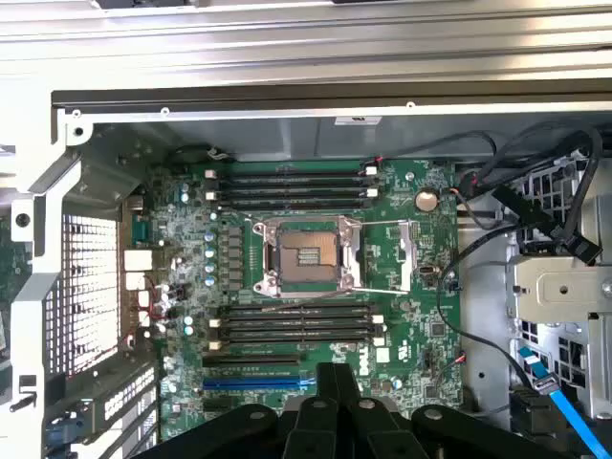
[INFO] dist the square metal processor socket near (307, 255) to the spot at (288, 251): 18 millimetres
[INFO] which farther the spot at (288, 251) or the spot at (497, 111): the spot at (288, 251)
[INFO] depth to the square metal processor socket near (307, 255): 355 millimetres
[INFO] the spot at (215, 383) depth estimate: 344 millimetres
